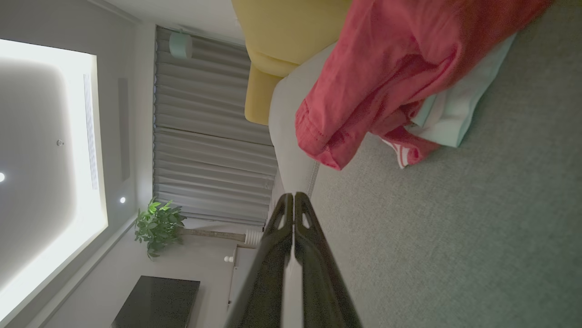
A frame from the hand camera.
[INFO] lens-to-garment at (391, 78) distance: 13 centimeters.
[INFO] shallower of pixel (70, 176) and pixel (218, 62): Pixel (70, 176).
[INFO] closest to lens, pixel (114, 291) or pixel (122, 197): Pixel (114, 291).
[INFO] range to pixel (75, 226): 261 centimeters.
[INFO] lens-to-pixel (56, 13) distance: 177 centimeters.
[INFO] spatial distance the garment at (391, 78) to pixel (218, 62): 362 centimeters.
